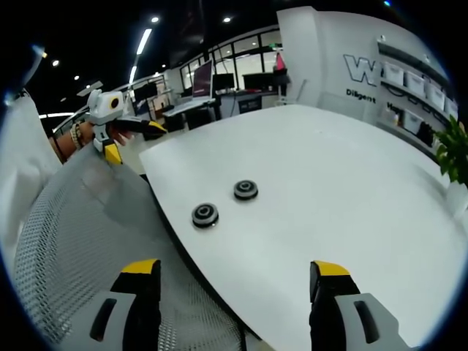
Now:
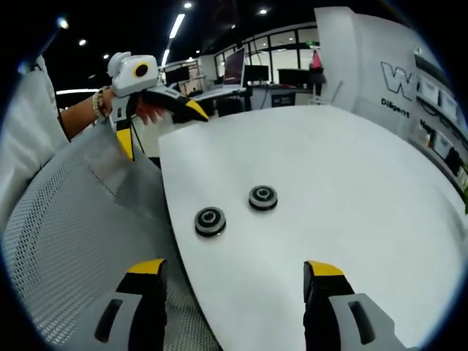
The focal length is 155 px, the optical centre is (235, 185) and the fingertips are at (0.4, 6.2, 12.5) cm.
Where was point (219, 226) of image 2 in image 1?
[213, 217]
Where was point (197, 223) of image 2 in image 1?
[194, 217]
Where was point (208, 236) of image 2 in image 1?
[205, 227]
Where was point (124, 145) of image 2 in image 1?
[114, 156]
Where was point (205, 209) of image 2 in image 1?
[199, 205]
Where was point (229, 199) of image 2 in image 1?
[217, 195]
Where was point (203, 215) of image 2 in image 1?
[199, 210]
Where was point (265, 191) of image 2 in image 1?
[247, 184]
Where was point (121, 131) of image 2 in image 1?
[108, 146]
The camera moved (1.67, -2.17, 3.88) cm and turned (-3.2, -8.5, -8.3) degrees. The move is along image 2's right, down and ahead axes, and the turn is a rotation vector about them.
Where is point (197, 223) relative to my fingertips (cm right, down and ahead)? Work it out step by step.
Match in image 1: (194, 217)
Lens distortion: small
With the camera's turn undone = (194, 217) rotated by (3.2, 8.5, 8.3) degrees = (215, 203)
Parallax in y = 203 - 223 = -20 px
Pixels from centre = 203 - 185 = 18 px
Depth = (focal length · move down - pixels from centre · move ahead) / parallax = (155 · (-2.17) - 18 · 3.88) / (-20) = (-336.35 - 69.84) / (-20) = -406.19 / (-20) = 20.3 cm
Right of the camera ≈ -5.2 cm
Down from the camera ≈ 5.1 cm
Offset = (right, down, depth) - fingertips = (-5.2, 5.1, 20.3) - (0.4, 6.2, 12.5) = (-5.6, -1.1, 7.8) cm
Would closing now pinch that exact spot? no
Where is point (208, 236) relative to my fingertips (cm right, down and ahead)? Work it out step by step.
Match in image 1: (205, 227)
Lens distortion: small
With the camera's turn undone = (205, 227) rotated by (3.2, 8.5, 8.3) degrees = (224, 214)
Parallax in y = 214 - 236 = -22 px
Pixels from centre = 214 - 185 = 29 px
Depth = (focal length · move down - pixels from centre · move ahead) / parallax = (155 · (-2.17) - 29 · 3.88) / (-22) = (-336.35 - 112.52) / (-22) = -448.87 / (-22) = 20.4 cm
Right of the camera ≈ -3.8 cm
Down from the camera ≈ 7.0 cm
Offset = (right, down, depth) - fingertips = (-3.8, 7.0, 20.4) - (0.4, 6.2, 12.5) = (-4.2, 0.8, 7.9) cm
Would closing now pinch that exact spot? no
